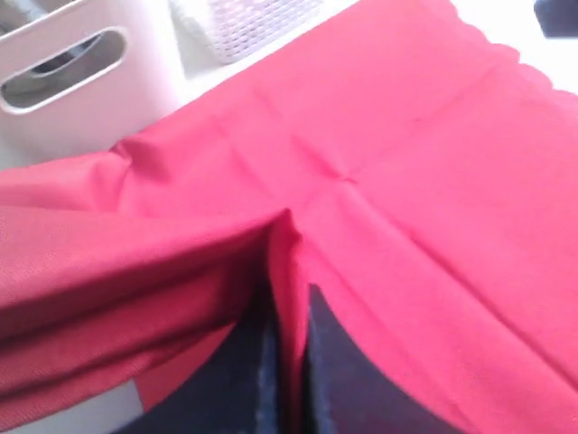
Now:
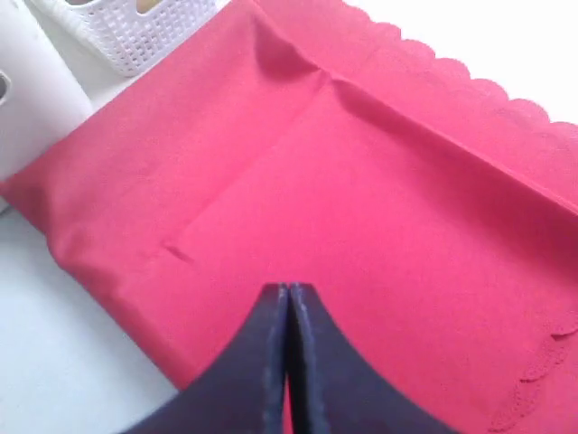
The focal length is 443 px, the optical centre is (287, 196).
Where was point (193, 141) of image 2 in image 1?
[291, 136]
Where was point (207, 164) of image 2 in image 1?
[302, 161]
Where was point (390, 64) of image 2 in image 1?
[509, 87]
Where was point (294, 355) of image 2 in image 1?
on the gripper
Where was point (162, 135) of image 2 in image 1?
[260, 124]
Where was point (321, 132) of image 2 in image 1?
[428, 146]
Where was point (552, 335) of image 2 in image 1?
out of view
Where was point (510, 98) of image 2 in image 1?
out of view
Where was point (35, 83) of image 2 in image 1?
[150, 50]
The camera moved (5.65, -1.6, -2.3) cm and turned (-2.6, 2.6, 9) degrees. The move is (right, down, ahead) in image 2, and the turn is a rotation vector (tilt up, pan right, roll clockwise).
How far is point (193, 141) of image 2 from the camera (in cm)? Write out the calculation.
In image 1: (291, 136)
Lens distortion: small
With the camera's turn undone = (291, 136) rotated by (2.6, -2.6, -9) degrees = (260, 117)
Parallax in x = 260 - 193 = 67 px
Pixels from centre = 260 - 287 = -27 px
Depth = (focal length × move right - pixels from centre × move ahead) / parallax = (443 × 5.65 - (-27) × (-2.3)) / 67 = (2502.95 - 62.1) / 67 = 2440.85 / 67 = 36.4 cm
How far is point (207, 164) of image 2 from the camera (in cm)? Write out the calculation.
In image 1: (302, 161)
Lens distortion: small
With the camera's turn undone = (302, 161) rotated by (2.6, -2.6, -9) degrees = (275, 140)
Parallax in x = 275 - 207 = 68 px
Pixels from centre = 275 - 287 = -12 px
Depth = (focal length × move right - pixels from centre × move ahead) / parallax = (443 × 5.65 - (-12) × (-2.3)) / 68 = (2502.95 - 27.6) / 68 = 2475.35 / 68 = 36.4 cm
